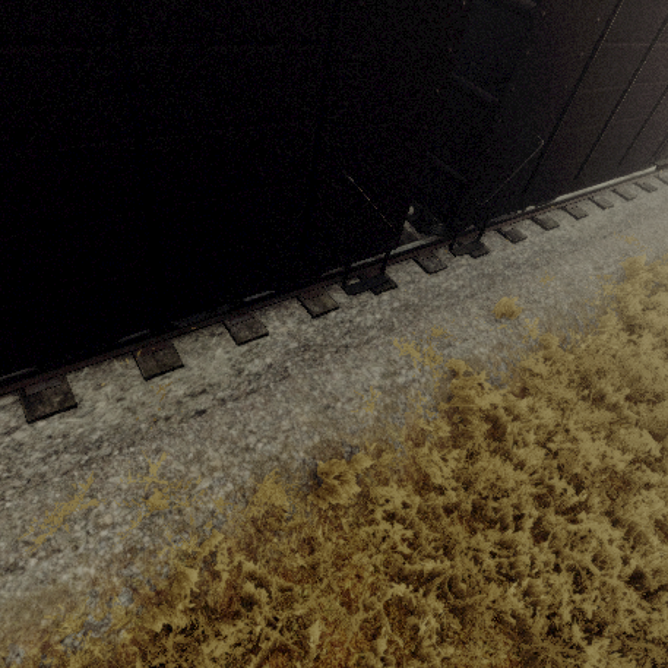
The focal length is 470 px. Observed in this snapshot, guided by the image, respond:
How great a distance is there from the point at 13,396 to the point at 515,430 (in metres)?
5.46

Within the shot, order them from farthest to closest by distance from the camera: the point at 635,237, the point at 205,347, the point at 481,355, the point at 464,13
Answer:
the point at 635,237, the point at 481,355, the point at 205,347, the point at 464,13

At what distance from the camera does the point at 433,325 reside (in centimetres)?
648

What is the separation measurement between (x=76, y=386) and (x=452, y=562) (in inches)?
161

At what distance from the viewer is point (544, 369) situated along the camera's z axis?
20.3 ft

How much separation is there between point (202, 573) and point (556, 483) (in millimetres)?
3872

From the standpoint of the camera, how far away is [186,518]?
438 cm

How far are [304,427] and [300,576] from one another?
1404 millimetres

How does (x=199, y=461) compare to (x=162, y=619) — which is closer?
(x=162, y=619)

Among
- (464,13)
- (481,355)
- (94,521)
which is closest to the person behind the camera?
(464,13)

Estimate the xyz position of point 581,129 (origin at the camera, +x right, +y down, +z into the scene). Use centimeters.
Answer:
(329, -272, 591)

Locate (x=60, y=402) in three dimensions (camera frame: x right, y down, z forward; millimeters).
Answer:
(-2588, 647, 4664)

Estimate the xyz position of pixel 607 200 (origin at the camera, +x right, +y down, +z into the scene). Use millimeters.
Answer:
(5891, -2858, 9591)

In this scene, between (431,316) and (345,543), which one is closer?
(345,543)

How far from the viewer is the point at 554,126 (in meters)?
5.48

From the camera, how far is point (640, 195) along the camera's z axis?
403 inches

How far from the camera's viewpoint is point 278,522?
469 centimetres

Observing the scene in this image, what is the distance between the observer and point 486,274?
24.0 ft

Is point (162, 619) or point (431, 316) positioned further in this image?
point (431, 316)

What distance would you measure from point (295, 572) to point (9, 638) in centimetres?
223

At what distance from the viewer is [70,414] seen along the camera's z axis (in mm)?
4667

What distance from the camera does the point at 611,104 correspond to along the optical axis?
5922mm

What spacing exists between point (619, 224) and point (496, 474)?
7026 millimetres
